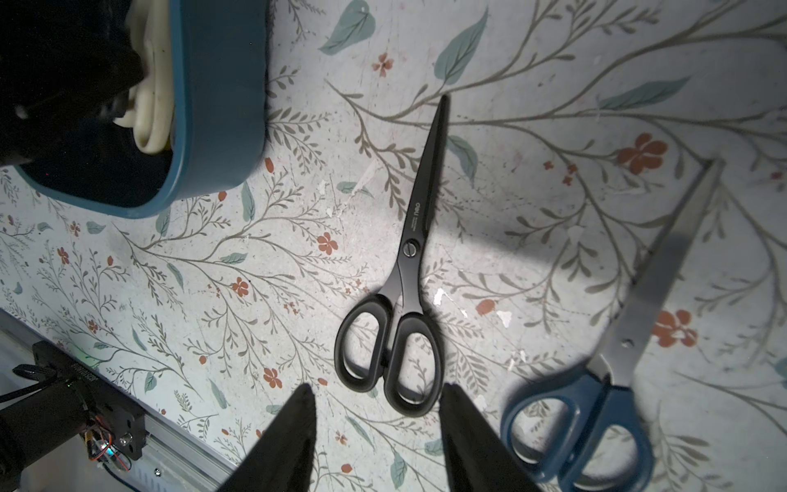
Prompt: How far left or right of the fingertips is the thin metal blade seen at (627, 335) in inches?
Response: 4.5 in to the right

